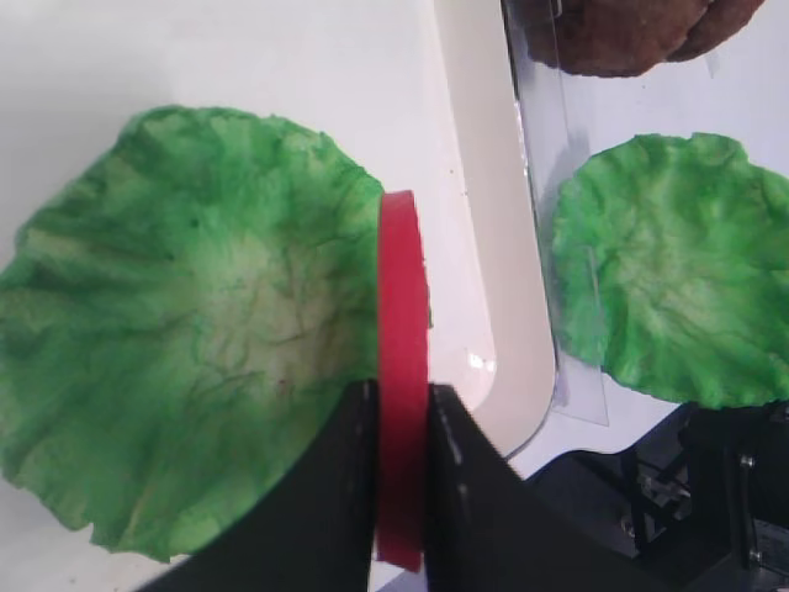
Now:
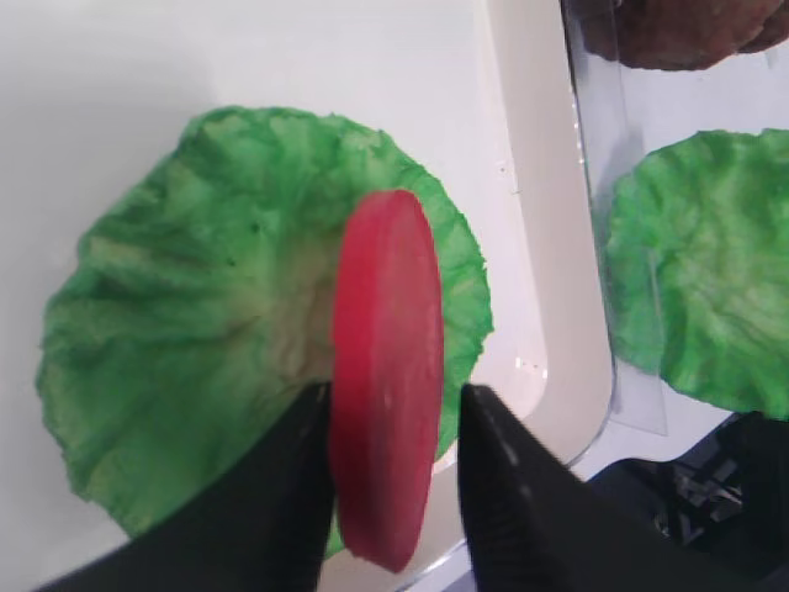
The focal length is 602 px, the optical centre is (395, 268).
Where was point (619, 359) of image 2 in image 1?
[564, 353]
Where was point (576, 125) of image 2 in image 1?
[520, 129]
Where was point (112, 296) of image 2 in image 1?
[50, 288]
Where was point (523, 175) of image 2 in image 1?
[468, 177]
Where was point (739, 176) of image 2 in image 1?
[672, 178]
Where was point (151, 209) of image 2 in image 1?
[89, 202]
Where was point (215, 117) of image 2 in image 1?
[155, 116]
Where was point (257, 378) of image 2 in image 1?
[197, 369]
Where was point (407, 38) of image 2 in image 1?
[351, 44]
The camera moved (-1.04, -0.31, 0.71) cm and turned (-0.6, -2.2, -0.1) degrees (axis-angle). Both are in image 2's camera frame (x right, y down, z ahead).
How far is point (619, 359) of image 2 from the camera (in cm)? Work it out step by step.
Same point in image 1: (564, 353)
Lens distortion: small
Corrected for the turn = (564, 353) rotated by (0.6, 2.2, 0.1) degrees = (589, 348)
Parallax in x = 589 - 619 = -30 px
Pixels from centre = 589 - 395 = 194 px
Depth = (focal length * move right - pixels from centre * move ahead) / parallax = (602 * (-1.04) - 194 * 0.71) / (-30) = (-626.08 - 137.74) / (-30) = -763.82 / (-30) = 25.5 cm
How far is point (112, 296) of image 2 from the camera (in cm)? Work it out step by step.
Same point in image 1: (50, 288)
Lens distortion: small
Corrected for the turn = (50, 288) rotated by (0.6, 2.2, 0.1) degrees = (80, 281)
Parallax in x = 80 - 112 = -32 px
Pixels from centre = 80 - 395 = -315 px
Depth = (focal length * move right - pixels from centre * move ahead) / parallax = (602 * (-1.04) - (-315) * 0.71) / (-32) = (-626.08 - (-223.65)) / (-32) = -402.43 / (-32) = 12.6 cm
